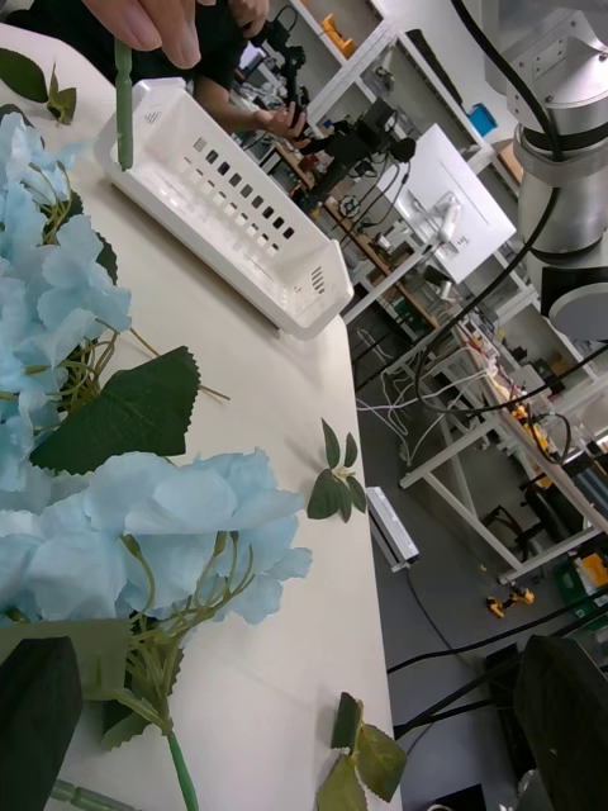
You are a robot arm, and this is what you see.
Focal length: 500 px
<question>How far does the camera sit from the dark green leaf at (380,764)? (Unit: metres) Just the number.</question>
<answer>0.321</answer>
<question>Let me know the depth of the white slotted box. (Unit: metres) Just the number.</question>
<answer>0.805</answer>
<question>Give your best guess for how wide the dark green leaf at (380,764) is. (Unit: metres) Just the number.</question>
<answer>0.032</answer>
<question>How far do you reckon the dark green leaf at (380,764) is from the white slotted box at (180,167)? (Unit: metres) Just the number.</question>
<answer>0.828</answer>
